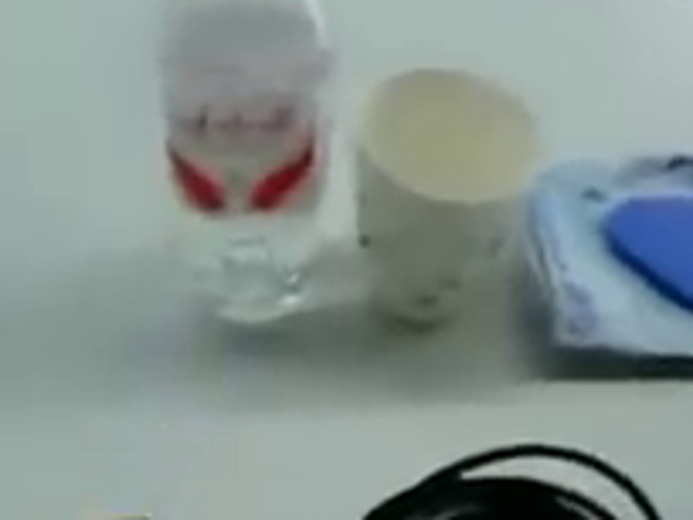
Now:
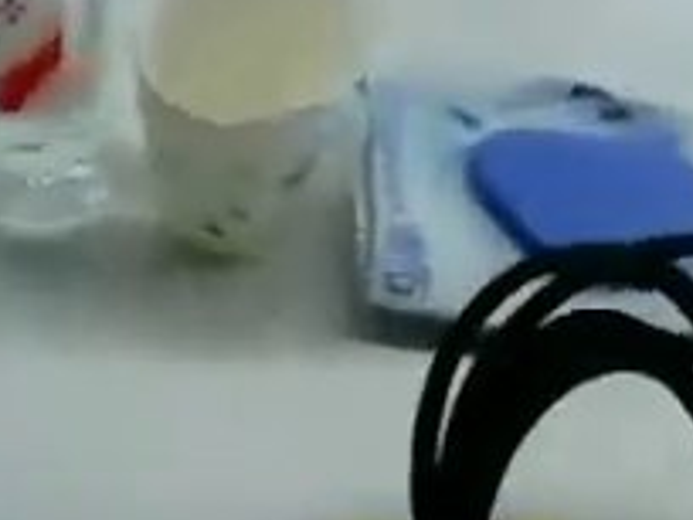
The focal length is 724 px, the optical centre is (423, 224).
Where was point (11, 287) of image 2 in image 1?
[240, 366]
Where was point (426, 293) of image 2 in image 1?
[597, 332]
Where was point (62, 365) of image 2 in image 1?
[301, 426]
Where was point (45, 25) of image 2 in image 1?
[302, 135]
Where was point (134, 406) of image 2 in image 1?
[371, 453]
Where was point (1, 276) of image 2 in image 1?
[229, 358]
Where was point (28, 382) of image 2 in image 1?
[272, 443]
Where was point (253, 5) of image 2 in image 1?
[442, 112]
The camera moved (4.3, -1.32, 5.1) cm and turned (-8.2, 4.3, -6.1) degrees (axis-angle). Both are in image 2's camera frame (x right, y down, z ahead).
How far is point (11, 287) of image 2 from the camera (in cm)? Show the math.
Match in image 1: (240, 366)
Lens distortion: too large to triangulate
Estimated depth ≈ 20.7 cm
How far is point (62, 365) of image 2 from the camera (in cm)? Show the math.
Match in image 1: (301, 426)
Lens distortion: too large to triangulate
Estimated depth ≈ 19.8 cm
